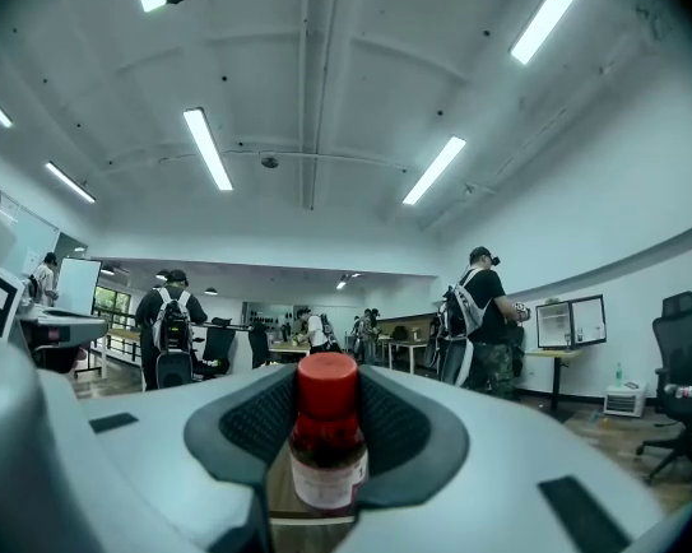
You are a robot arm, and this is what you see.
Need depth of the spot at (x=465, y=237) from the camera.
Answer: 3.25 meters
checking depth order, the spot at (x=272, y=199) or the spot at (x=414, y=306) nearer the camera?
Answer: the spot at (x=272, y=199)
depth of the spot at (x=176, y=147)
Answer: 2.00 meters
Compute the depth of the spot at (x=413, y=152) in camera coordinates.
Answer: 2.38 meters
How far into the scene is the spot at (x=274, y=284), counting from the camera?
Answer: 5.48 meters
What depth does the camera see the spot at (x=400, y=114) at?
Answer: 1.85 meters
